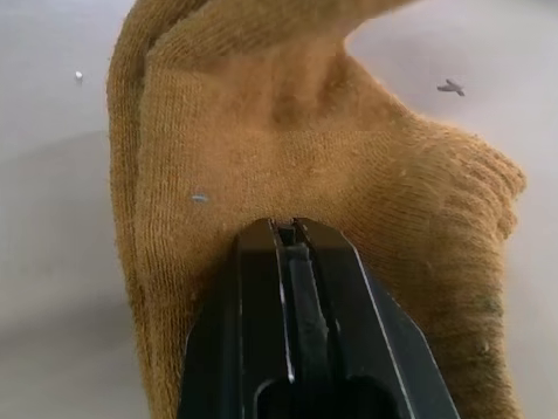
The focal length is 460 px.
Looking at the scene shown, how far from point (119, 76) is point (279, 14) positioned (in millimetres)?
28

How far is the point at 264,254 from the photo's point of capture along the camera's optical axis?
0.08 m

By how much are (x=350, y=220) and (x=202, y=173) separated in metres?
0.04

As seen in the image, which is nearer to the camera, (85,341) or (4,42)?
(85,341)

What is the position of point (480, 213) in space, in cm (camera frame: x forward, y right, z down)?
(9.6, 4.0, 0.1)

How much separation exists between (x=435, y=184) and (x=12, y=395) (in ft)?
0.31

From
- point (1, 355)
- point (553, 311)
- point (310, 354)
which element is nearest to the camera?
point (310, 354)

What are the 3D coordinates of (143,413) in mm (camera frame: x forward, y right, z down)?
(83, -25, 37)

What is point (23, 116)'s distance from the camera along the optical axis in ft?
0.38

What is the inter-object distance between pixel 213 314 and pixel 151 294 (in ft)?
0.07

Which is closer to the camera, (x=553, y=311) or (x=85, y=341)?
(x=85, y=341)

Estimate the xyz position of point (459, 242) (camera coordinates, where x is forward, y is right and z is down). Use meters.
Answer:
(0.092, 0.034, 0.006)

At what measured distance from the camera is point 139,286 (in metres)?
0.09

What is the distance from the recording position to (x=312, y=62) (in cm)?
11.6

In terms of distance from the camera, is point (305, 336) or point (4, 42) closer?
point (305, 336)

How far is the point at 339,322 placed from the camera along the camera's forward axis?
6.4cm

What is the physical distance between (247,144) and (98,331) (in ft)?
0.16

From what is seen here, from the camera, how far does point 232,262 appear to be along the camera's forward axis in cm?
7.6

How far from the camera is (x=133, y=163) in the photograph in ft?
0.27

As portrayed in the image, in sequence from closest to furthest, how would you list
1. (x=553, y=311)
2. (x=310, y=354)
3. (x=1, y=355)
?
(x=310, y=354) < (x=1, y=355) < (x=553, y=311)

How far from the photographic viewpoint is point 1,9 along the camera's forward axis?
13.8cm

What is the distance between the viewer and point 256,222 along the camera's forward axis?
92 millimetres

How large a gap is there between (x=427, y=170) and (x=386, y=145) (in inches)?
0.52
